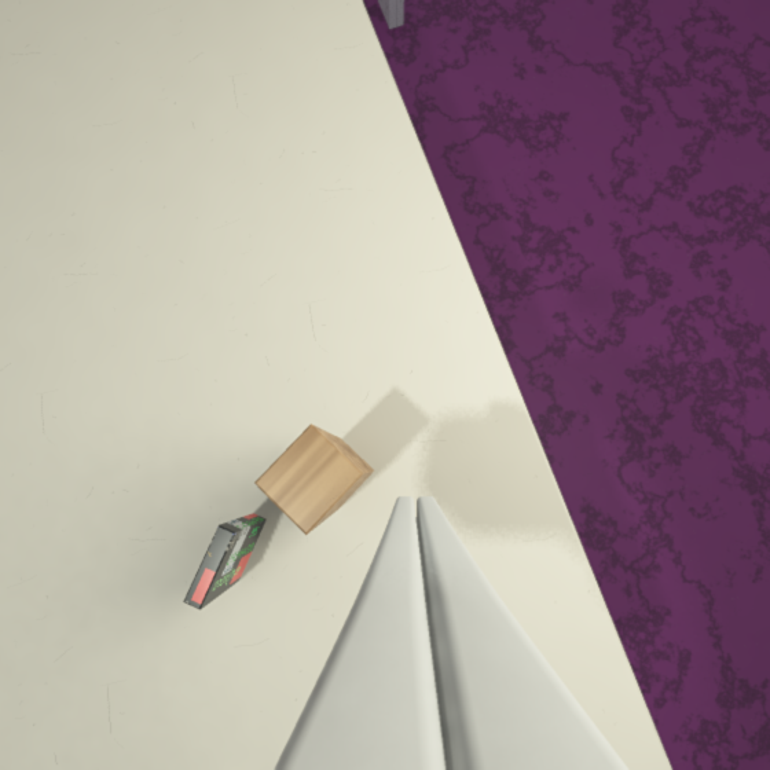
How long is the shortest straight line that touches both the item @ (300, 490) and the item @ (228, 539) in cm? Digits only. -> 3.5
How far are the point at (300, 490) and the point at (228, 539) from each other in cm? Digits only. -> 7.4
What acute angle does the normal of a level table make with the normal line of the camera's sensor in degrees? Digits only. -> 10
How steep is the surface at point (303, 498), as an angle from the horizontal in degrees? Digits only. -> 0
